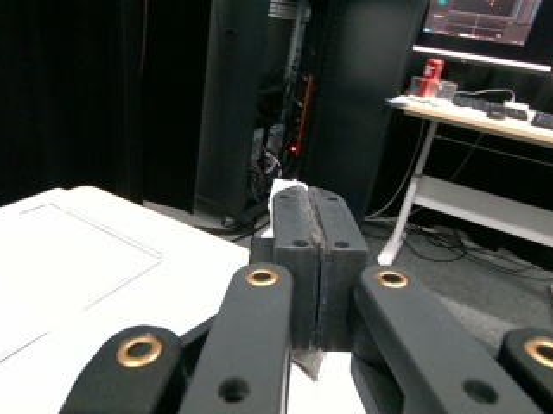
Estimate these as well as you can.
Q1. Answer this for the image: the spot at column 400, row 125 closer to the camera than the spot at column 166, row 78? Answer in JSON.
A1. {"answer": false}

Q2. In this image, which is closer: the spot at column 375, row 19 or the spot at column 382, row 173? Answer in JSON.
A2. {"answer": "spot at column 375, row 19"}

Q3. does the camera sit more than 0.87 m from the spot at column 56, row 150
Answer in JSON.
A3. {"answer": true}

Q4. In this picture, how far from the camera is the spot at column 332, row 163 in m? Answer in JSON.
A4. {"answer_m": 1.90}

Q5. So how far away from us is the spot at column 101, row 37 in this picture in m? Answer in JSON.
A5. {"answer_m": 1.37}

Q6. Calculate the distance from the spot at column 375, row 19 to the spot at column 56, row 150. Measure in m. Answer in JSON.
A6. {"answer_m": 1.39}

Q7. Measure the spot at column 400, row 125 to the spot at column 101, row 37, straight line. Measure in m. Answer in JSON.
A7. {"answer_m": 1.28}

